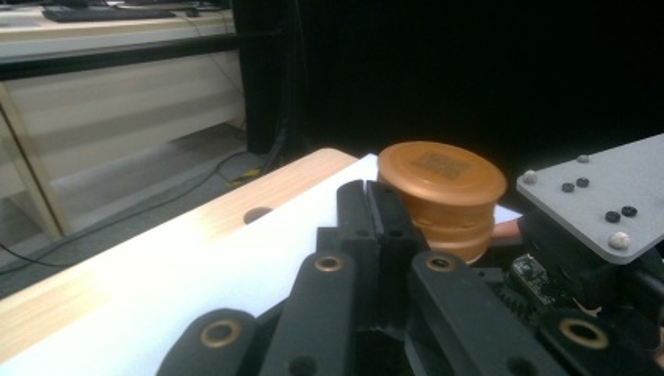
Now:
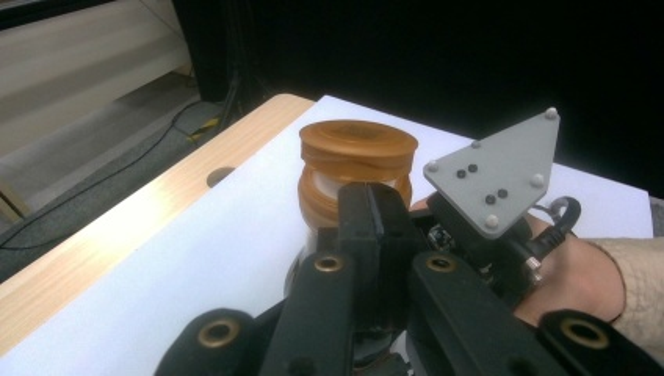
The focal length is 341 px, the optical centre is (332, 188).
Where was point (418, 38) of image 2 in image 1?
[464, 115]
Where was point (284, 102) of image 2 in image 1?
[328, 156]
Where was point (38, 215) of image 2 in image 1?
[77, 236]
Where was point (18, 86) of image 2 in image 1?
[93, 118]
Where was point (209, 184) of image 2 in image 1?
[245, 220]
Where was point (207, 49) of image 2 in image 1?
[262, 106]
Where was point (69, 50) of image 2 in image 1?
[143, 93]
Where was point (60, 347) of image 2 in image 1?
[64, 360]
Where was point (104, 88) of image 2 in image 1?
[164, 129]
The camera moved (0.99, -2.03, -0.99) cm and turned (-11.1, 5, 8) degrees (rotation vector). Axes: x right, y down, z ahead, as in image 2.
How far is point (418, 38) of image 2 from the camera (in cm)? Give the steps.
In image 1: (464, 115)
Lens distortion: small
With the camera's turn undone = (464, 115) rotated by (11.1, -5, -8) degrees = (422, 29)
Parallax in y = 29 - 38 = -9 px, too small to triangulate
Depth by eye ≈ 93.0 cm
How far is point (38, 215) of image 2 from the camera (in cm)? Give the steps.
In image 1: (77, 236)
Lens distortion: small
With the camera's turn undone = (77, 236) rotated by (11.1, -5, -8) degrees = (38, 210)
Parallax in y = 210 - 215 = -5 px, too small to triangulate
Depth by eye ≈ 128.6 cm
